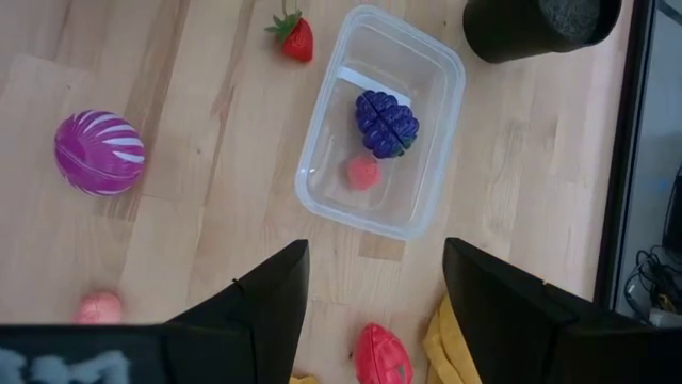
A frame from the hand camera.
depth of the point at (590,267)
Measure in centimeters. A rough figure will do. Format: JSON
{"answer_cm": 45}
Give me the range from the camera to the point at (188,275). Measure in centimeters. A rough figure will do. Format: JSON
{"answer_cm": 27}
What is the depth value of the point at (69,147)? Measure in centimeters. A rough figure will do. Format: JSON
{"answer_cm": 21}
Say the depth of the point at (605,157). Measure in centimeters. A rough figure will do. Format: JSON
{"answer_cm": 46}
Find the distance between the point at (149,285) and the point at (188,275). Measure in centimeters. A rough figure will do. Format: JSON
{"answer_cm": 3}
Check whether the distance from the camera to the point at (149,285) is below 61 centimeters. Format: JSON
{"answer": true}
